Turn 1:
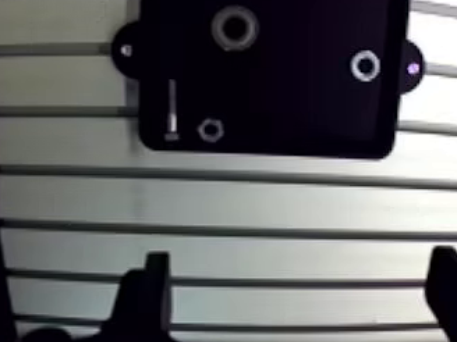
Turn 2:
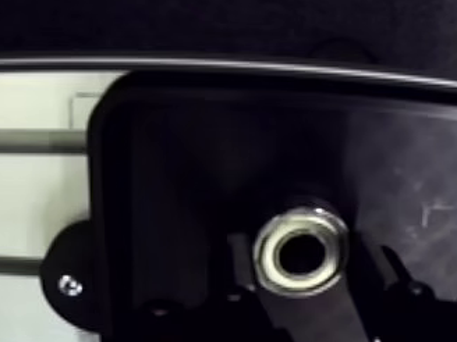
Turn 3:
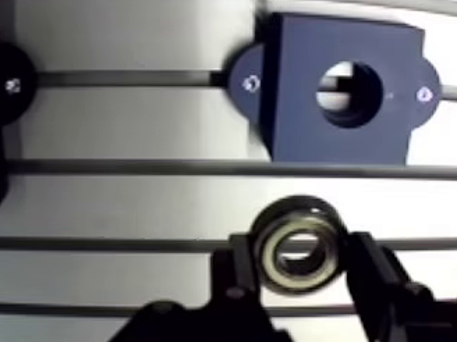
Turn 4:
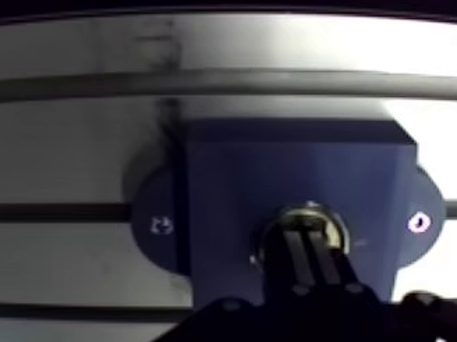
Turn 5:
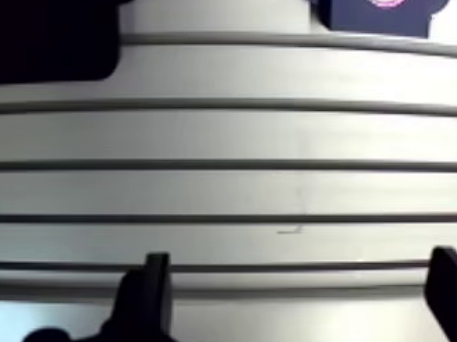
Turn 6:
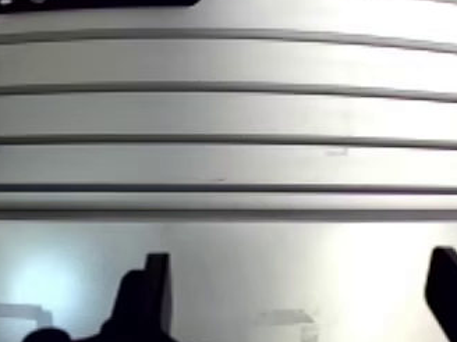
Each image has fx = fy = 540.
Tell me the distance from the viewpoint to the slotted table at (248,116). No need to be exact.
500 mm
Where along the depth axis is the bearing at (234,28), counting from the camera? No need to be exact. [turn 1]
387 mm
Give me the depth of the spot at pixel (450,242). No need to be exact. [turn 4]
210 mm
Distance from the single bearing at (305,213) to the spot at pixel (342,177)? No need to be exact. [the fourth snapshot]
16 mm
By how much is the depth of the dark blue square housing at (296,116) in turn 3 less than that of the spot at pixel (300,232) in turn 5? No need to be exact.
190 mm
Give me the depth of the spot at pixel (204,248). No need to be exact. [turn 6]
534 mm
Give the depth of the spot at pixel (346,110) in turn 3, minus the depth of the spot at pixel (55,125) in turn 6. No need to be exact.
-207 mm
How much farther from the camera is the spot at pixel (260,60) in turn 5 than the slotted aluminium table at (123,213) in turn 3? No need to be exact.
83 mm
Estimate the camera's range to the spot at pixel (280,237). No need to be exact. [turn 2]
172 mm
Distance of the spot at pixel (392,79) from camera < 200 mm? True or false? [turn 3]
false
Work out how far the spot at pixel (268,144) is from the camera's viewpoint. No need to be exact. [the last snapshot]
511 mm
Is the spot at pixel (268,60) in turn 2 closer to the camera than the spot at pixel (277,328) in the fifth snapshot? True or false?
true
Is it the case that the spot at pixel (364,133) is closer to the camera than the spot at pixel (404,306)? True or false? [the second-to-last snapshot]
true
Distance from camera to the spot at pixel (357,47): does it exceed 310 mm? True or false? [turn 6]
true
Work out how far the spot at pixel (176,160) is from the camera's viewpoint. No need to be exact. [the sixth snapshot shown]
511 mm
